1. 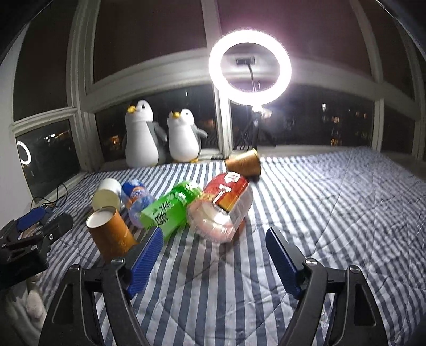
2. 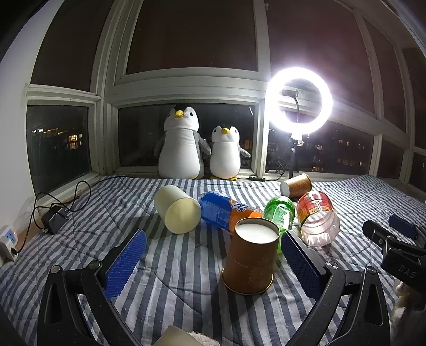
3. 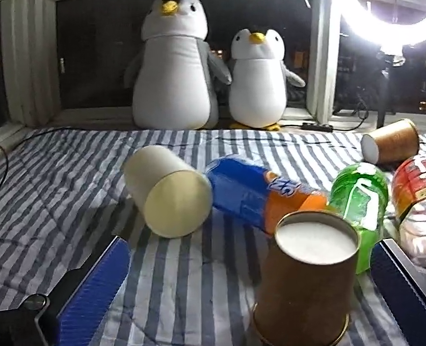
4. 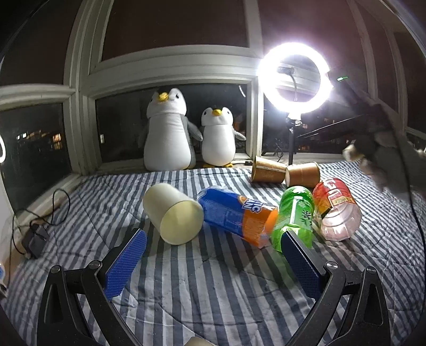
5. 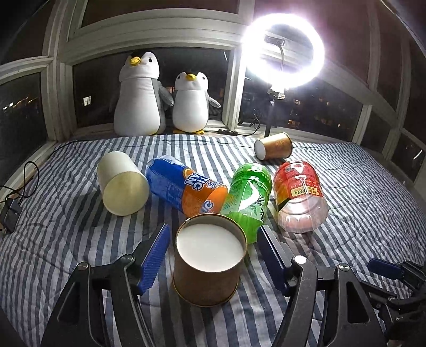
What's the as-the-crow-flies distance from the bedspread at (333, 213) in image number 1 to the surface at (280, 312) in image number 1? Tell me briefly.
It comes to 221 millimetres.
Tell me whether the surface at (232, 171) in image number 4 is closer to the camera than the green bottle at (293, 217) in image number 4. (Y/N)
N
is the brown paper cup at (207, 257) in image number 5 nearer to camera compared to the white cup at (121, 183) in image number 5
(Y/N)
Y
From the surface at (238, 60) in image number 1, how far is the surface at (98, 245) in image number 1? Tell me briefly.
That's roughly 635 millimetres.
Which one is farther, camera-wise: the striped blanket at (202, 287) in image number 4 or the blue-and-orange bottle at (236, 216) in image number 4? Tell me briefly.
The blue-and-orange bottle is the farther one.
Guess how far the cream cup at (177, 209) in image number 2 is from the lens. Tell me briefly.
I'd say 275 millimetres.
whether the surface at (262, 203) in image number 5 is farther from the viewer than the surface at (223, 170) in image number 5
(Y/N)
N
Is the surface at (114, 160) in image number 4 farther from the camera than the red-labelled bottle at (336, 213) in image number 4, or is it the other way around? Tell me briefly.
The surface at (114, 160) in image number 4 is further away.
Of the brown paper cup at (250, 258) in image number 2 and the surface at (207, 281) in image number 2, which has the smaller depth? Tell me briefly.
I'd say the brown paper cup at (250, 258) in image number 2.
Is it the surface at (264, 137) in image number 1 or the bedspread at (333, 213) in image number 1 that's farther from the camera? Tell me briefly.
the surface at (264, 137) in image number 1
